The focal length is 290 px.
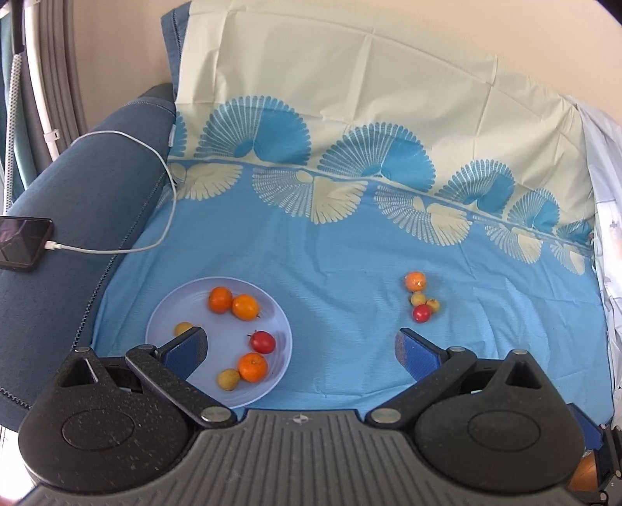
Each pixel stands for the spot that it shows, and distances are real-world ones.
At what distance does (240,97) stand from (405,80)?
1.137 feet

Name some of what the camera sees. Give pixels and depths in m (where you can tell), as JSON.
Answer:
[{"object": "charging phone", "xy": [21, 247]}, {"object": "plate", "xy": [171, 311], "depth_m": 0.366}]

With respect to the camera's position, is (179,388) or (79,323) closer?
(179,388)

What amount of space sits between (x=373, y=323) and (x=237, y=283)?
0.689 feet

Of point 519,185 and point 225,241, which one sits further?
point 519,185

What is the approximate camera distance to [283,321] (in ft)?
1.253

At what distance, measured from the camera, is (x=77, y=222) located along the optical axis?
0.294 meters

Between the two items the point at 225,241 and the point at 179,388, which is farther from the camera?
the point at 225,241

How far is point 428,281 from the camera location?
49.0 cm

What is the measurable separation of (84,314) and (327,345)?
0.342 m

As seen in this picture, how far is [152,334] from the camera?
331 mm

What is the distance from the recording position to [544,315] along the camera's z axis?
1.542 ft

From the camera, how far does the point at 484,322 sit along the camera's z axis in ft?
1.448

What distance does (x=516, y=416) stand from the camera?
4.8 centimetres

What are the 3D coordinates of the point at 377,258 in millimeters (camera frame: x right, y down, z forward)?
(134, -4, 509)

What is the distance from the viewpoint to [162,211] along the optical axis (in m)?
0.500

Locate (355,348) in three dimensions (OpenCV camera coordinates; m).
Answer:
(0.073, 0.124, 0.391)

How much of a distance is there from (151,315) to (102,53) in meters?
0.825
